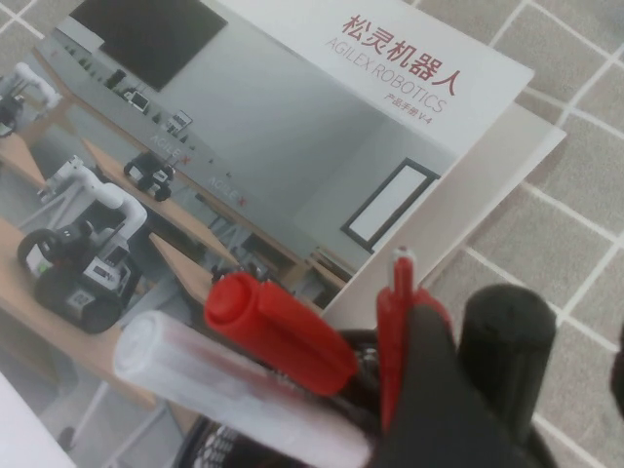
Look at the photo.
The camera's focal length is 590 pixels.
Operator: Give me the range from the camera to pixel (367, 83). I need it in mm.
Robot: roughly 268 millimeters
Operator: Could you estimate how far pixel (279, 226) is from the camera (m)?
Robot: roughly 0.250 meters
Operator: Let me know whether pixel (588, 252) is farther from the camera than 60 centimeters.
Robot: no
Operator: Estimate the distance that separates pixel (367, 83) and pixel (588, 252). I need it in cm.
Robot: roughly 11.9 centimeters
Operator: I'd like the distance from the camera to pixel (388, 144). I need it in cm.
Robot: roughly 25.5 centimeters
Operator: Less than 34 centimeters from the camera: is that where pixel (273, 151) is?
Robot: yes
